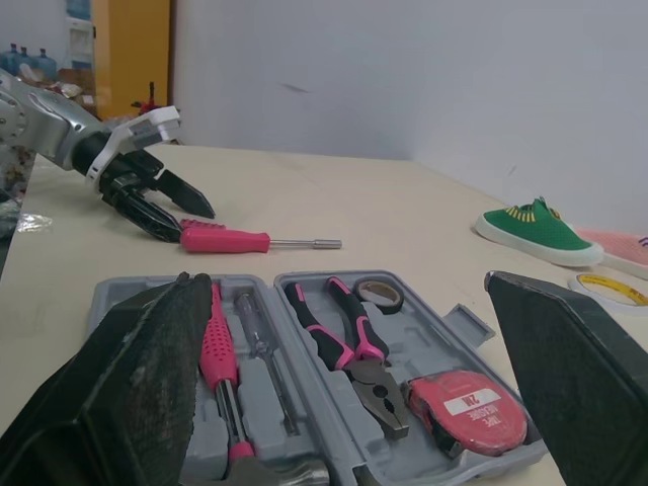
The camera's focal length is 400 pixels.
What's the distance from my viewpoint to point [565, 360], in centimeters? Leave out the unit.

6.9

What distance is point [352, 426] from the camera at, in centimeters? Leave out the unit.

20.8

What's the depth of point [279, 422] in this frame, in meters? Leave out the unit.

0.207

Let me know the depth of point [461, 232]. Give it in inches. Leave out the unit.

23.5

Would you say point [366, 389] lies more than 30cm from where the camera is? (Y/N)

N

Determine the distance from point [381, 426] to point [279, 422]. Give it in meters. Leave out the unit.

0.057

